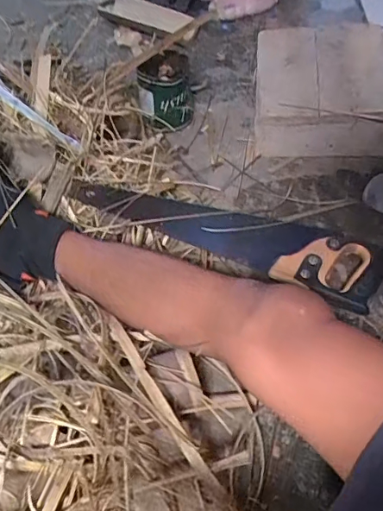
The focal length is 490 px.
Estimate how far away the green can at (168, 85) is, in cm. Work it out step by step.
Opposite edges: (166, 49), (165, 130)
True span: about 15.1 cm
Apparent span = sqrt((166 - 165)^2 + (130 - 49)^2) = 81 px
Distance from the camera = focal length * true span / apparent span = 490 * 15.1 / 81 = 91.3 cm
